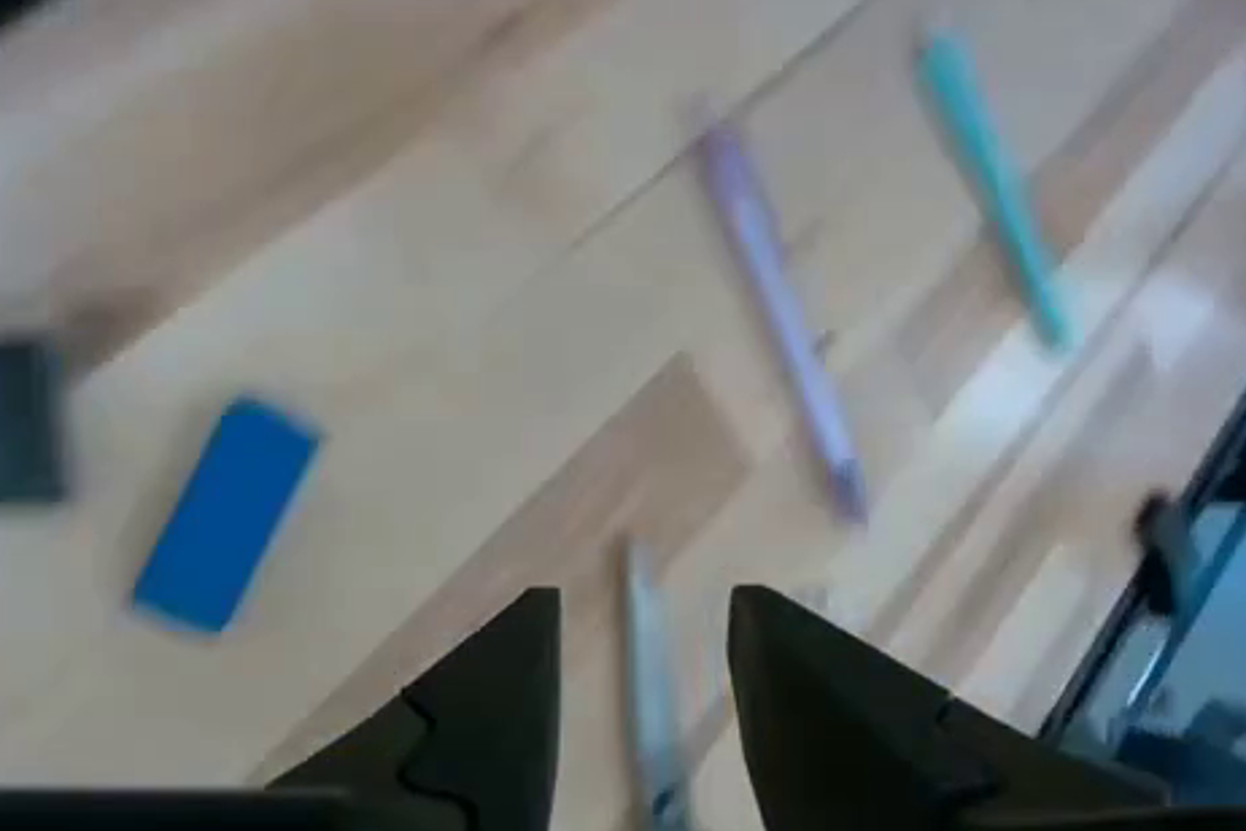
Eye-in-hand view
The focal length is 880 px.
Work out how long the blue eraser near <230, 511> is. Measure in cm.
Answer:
5.3 cm
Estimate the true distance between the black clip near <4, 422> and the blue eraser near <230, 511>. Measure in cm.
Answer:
4.6 cm
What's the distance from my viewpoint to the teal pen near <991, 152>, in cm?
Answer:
32.8 cm
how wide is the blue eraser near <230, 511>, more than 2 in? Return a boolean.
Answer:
False
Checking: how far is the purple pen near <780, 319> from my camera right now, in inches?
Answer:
11.0 in
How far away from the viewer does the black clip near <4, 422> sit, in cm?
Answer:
16.8 cm
